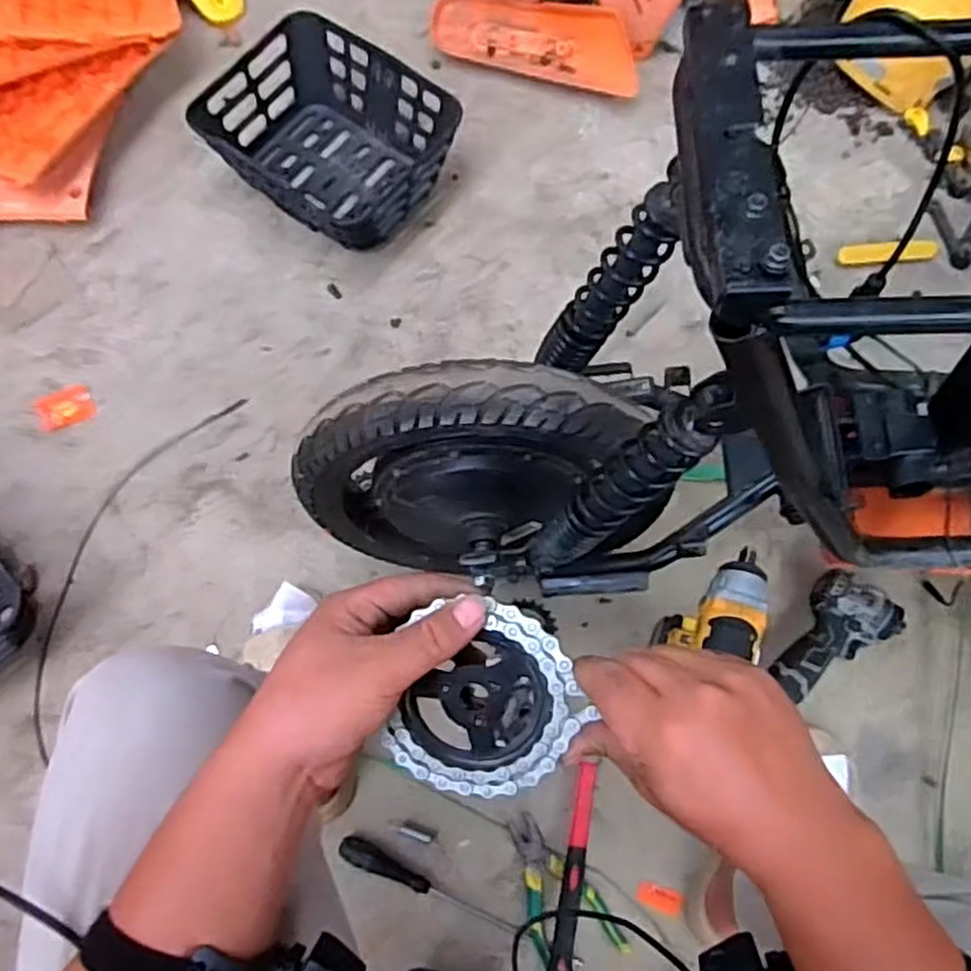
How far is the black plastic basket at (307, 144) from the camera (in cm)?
112.0
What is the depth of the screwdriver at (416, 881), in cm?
88.9
